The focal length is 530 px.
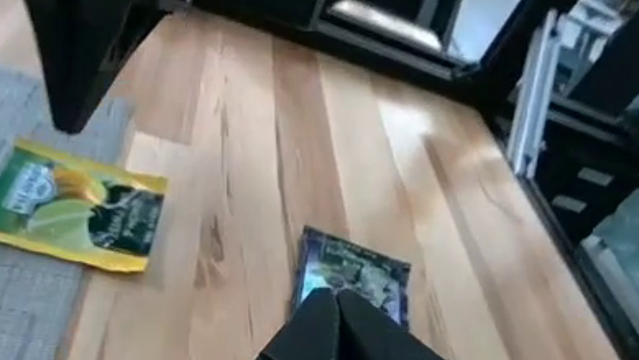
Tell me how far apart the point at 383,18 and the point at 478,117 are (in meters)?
0.146

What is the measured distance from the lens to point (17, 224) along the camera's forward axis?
0.734ft

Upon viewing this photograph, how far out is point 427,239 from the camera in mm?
351

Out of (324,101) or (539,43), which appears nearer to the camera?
(324,101)

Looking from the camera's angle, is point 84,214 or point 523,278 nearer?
point 84,214

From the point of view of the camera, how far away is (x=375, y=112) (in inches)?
18.30

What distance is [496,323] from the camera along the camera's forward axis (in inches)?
12.36

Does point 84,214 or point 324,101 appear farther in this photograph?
point 324,101

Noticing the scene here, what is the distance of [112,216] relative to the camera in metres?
0.250

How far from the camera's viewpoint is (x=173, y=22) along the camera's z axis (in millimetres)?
438

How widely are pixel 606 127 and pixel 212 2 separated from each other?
46.6 centimetres

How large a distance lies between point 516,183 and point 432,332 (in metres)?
0.233

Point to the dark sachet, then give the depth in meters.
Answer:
[352,275], 0.286 meters

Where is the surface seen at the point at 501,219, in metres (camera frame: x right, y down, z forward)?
(0.139, 0.031, 0.412)

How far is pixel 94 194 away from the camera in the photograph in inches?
10.05

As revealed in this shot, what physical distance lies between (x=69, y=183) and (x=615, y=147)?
575 millimetres

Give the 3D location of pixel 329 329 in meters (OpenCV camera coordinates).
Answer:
(0.001, 0.024, 0.083)

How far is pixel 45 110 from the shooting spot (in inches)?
11.42
